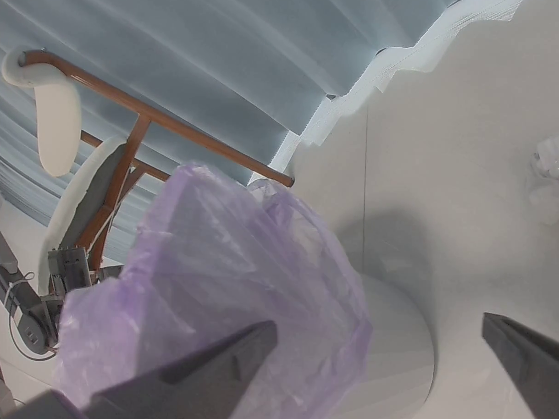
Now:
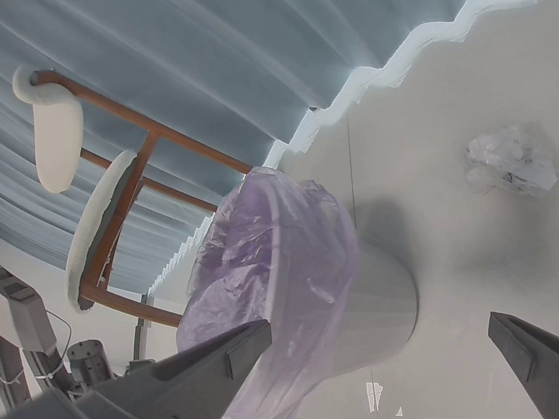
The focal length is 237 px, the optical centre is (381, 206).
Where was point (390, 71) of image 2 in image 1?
[422, 53]
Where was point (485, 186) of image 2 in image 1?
[555, 214]
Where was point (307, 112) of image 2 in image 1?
[323, 100]
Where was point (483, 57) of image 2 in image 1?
[541, 37]
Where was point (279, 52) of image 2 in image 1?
[289, 27]
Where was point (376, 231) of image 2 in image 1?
[390, 257]
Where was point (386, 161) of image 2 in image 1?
[411, 163]
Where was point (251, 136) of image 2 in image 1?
[262, 125]
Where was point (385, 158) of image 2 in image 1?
[410, 159]
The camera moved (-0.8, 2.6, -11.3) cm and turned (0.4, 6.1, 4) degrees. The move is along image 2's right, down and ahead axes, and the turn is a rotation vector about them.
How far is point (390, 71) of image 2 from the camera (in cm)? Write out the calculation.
In image 1: (422, 53)
Lens distortion: too large to triangulate
Depth by eye ≈ 60.3 cm
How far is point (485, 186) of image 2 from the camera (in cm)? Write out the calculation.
In image 1: (555, 214)
Lens distortion: too large to triangulate
Depth by eye ≈ 31.1 cm
